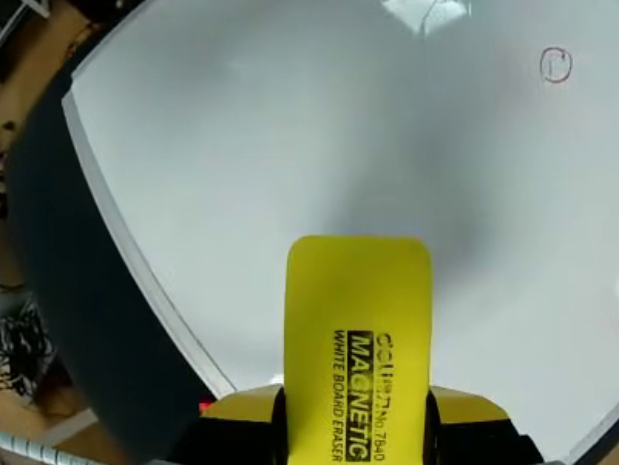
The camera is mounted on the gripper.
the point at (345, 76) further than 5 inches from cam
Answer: Yes
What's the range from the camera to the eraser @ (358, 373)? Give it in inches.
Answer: Its depth is about 3.5 inches.
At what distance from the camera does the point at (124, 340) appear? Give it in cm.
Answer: Close to 22.2 centimeters.
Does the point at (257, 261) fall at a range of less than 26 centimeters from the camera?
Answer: Yes
